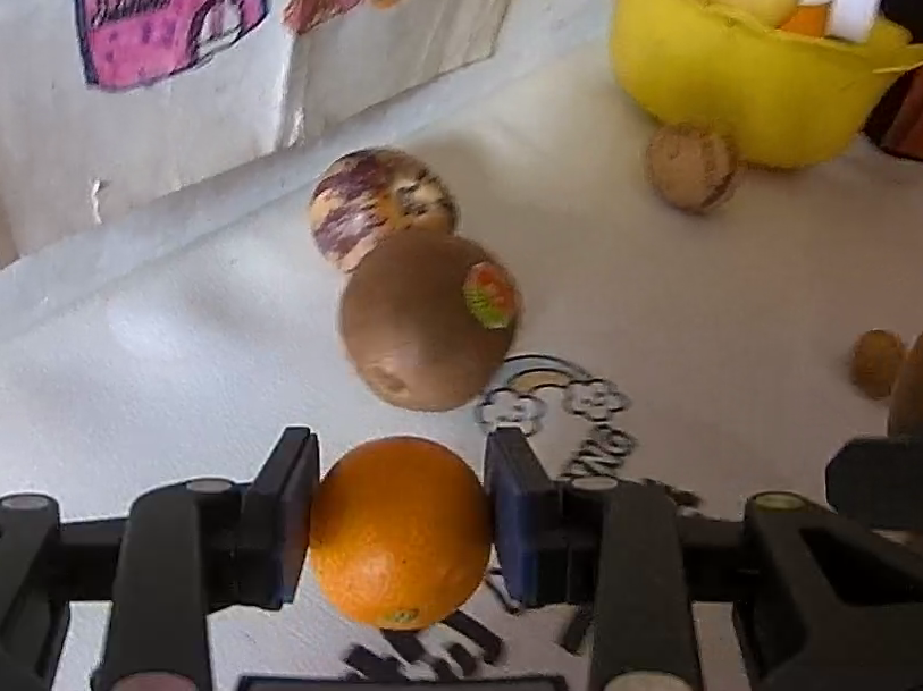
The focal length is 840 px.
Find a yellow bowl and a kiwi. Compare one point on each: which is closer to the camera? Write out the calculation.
Yellow bowl: at (793, 97), depth ≈ 41.4 cm
Kiwi: at (427, 318), depth ≈ 24.6 cm
Comparison: 24.6 < 41.4
Closer to the camera: kiwi
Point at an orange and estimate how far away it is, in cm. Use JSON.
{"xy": [402, 522], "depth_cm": 12.8}
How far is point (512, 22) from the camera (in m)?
0.471
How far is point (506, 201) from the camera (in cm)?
38.8
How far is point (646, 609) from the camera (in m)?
0.073
